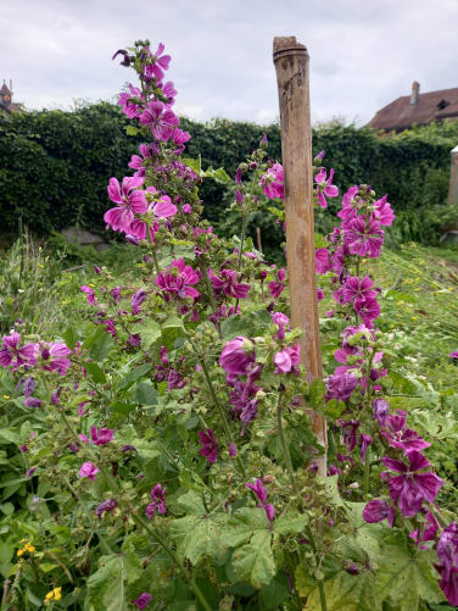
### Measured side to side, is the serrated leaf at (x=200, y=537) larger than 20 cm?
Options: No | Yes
No

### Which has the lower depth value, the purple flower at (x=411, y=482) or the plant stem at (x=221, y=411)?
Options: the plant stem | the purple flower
the purple flower

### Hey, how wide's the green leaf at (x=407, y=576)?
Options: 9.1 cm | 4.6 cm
9.1 cm

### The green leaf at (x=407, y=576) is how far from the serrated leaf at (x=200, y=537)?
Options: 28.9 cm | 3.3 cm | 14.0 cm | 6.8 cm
28.9 cm

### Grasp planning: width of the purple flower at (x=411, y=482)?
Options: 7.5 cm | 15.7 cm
7.5 cm

